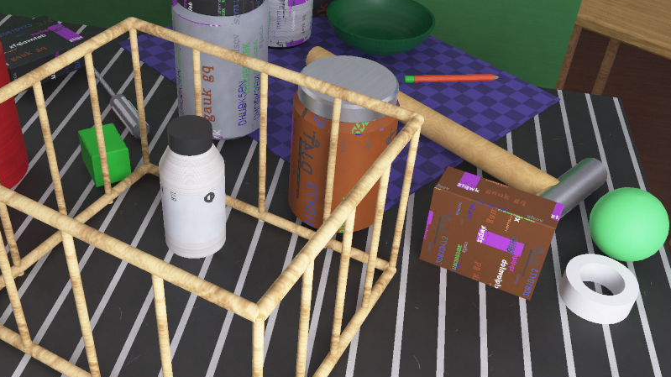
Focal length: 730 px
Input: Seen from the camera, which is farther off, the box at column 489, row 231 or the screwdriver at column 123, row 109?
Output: the screwdriver
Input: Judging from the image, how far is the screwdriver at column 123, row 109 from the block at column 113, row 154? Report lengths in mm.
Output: 86 mm
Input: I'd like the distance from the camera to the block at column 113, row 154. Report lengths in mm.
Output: 578 mm
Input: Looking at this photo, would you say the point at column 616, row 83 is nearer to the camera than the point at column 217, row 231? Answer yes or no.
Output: no
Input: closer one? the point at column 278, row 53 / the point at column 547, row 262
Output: the point at column 547, row 262
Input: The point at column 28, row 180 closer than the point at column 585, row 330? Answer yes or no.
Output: no
